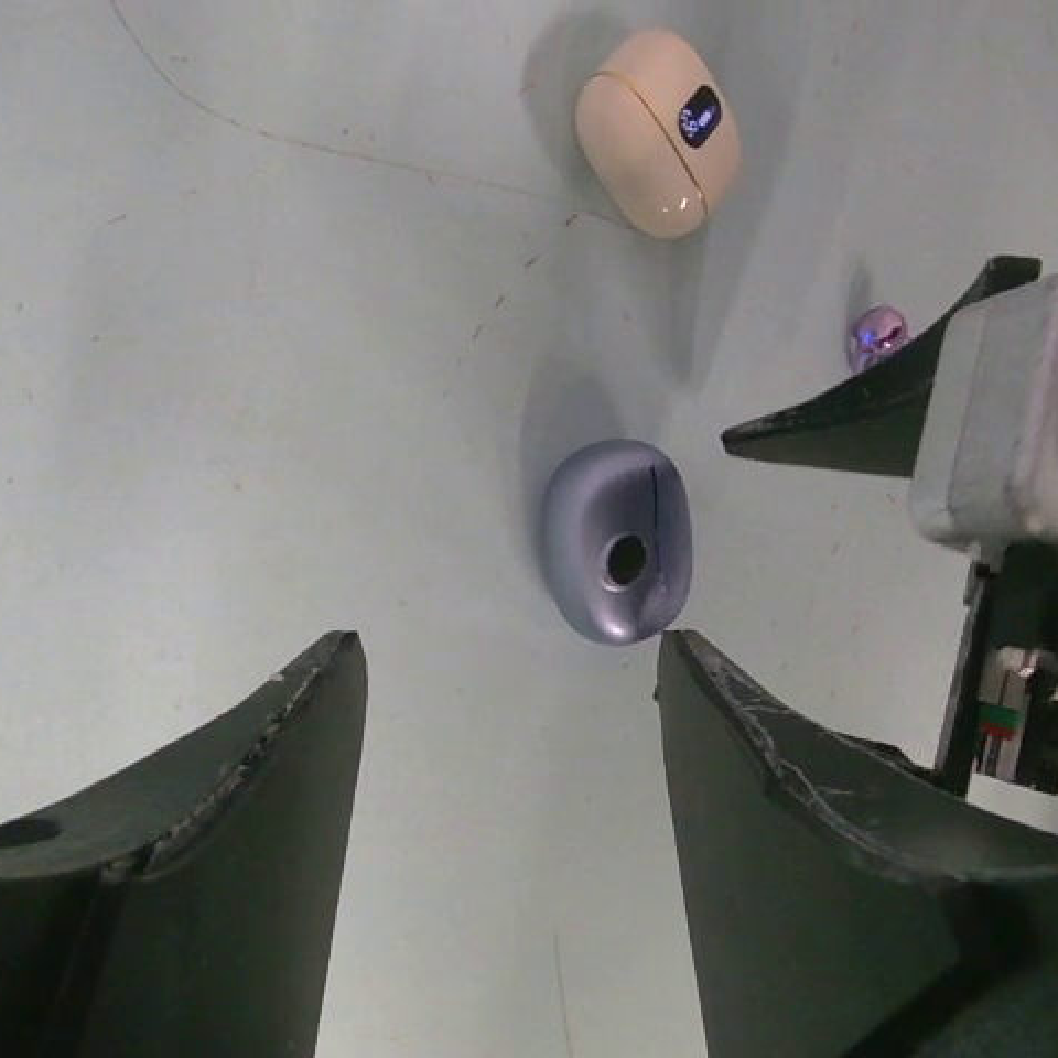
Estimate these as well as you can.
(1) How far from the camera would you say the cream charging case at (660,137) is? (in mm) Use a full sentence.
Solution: The cream charging case at (660,137) has a depth from the camera of 264 millimetres.
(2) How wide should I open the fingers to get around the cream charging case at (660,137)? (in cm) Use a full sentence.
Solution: Measured across, the cream charging case at (660,137) comes to 4.2 centimetres.
